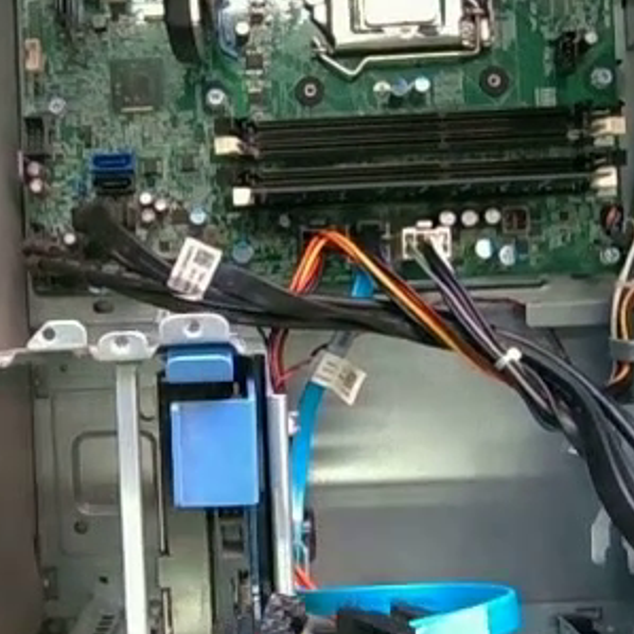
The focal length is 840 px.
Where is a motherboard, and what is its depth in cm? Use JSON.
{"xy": [304, 18], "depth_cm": 34.6}
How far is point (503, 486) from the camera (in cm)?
36.0
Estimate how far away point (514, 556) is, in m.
0.360
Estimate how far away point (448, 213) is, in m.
0.333
